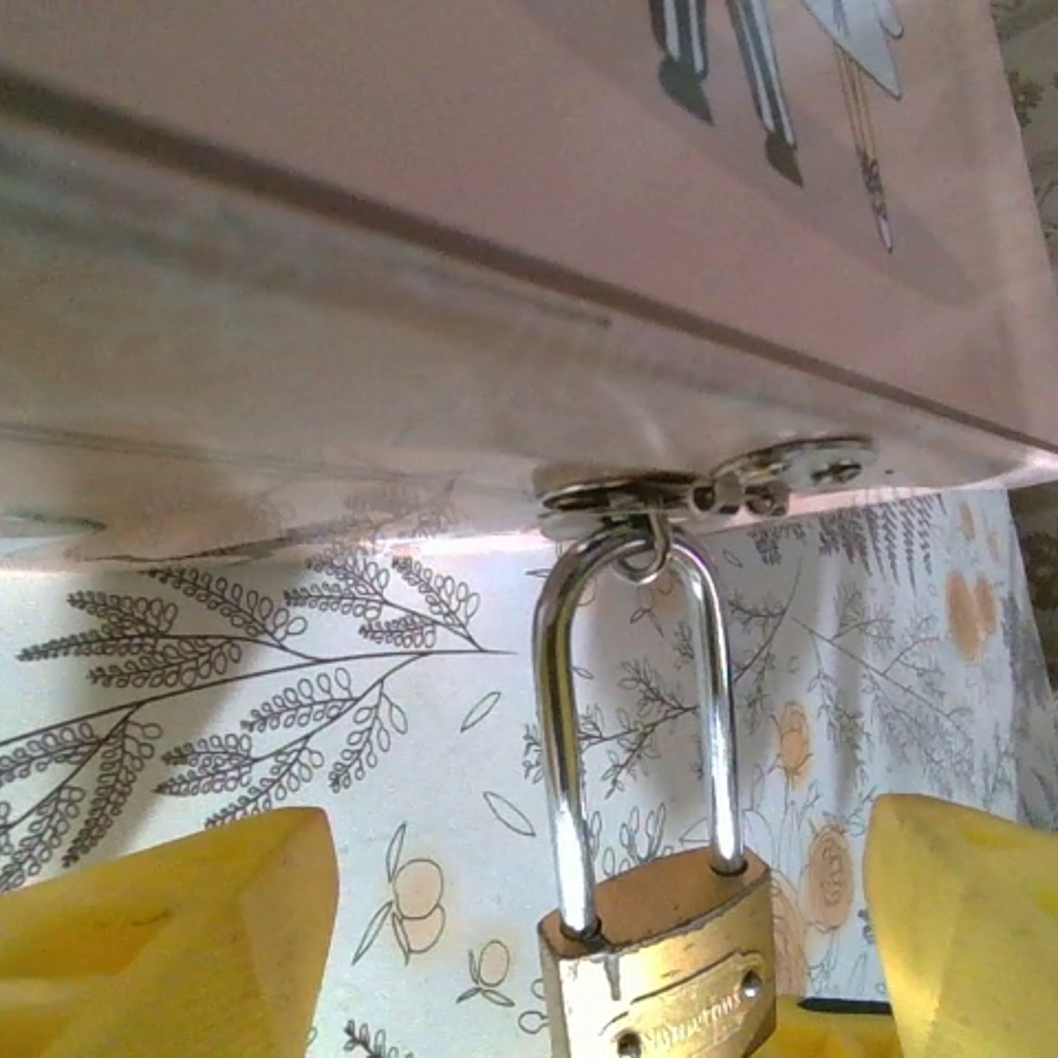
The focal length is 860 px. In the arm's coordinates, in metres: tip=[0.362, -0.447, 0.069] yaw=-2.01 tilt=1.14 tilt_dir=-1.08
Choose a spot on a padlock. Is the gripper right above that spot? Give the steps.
Padlock: at (655, 970)
Where the gripper would land: (560, 845)
Gap right in the picture ≈ 0.012 m
Gap up in the picture ≈ -0.013 m
Picture right, in the arm's axes = (cos(yaw), sin(yaw)) = (cos(-2.01), sin(-2.01)) = (-0.425, -0.905)
Picture up, in the arm's axes = (-sin(yaw), cos(yaw)) = (0.905, -0.425)
Move = gap right · picture right + gap up · picture up = 0.012 · (-0.425, -0.905) + (-0.013) · (0.905, -0.425) = (-0.017, -0.005) m
Target = tip + move = (0.362, -0.447) + (-0.017, -0.005) = (0.345, -0.452) m
Length of the move = √((-0.017)² + (-0.005)²) = 0.018 m
Lined up (within 0.02 m)? 0.018 < 0.02, so yes
